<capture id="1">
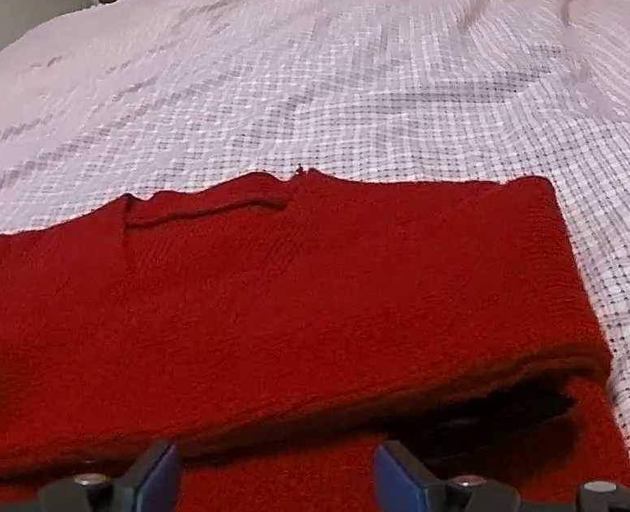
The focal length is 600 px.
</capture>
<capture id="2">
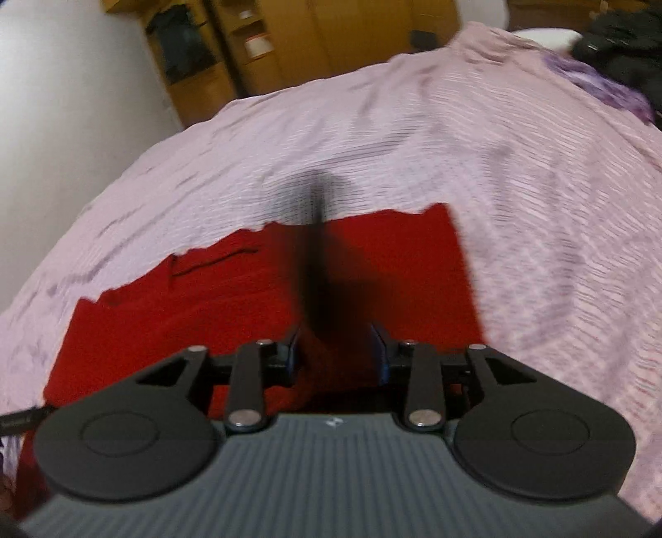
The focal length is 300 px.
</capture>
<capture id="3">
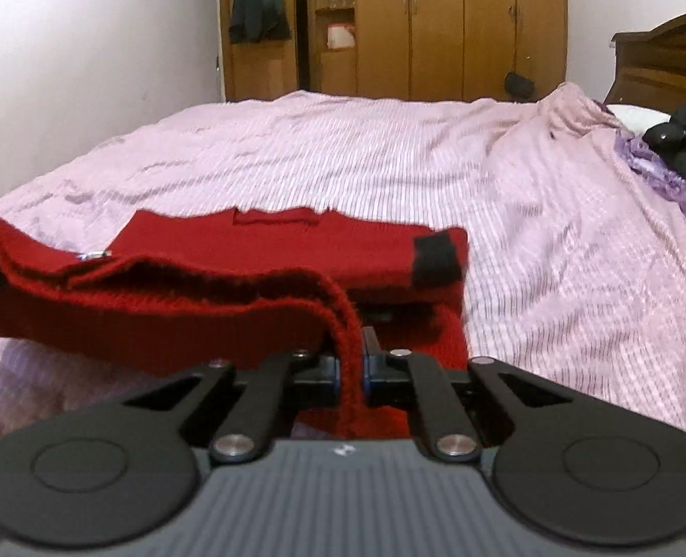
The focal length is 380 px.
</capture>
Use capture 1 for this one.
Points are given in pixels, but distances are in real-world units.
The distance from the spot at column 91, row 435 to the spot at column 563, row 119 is 38 centimeters.
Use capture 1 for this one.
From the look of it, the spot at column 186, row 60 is 77 centimeters from the camera.
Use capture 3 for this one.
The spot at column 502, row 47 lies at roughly 222 centimeters from the camera.
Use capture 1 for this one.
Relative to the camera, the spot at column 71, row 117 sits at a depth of 67 centimeters.
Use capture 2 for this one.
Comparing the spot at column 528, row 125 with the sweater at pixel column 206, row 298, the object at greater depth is the spot at column 528, row 125.
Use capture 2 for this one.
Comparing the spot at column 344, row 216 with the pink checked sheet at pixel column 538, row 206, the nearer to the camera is the pink checked sheet at pixel column 538, row 206.
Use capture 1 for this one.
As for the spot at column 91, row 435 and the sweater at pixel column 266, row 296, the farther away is the sweater at pixel column 266, row 296.
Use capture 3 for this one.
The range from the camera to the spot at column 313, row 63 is 302 centimeters.
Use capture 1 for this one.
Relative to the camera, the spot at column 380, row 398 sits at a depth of 23 centimeters.
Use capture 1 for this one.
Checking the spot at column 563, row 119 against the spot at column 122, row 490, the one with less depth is the spot at column 122, row 490.
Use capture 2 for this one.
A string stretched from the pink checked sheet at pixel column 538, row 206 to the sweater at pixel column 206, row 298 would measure 31 centimeters.
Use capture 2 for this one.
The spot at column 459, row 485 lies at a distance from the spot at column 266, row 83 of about 300 centimeters.
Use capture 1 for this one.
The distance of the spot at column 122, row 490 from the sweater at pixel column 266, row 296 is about 21 centimeters.
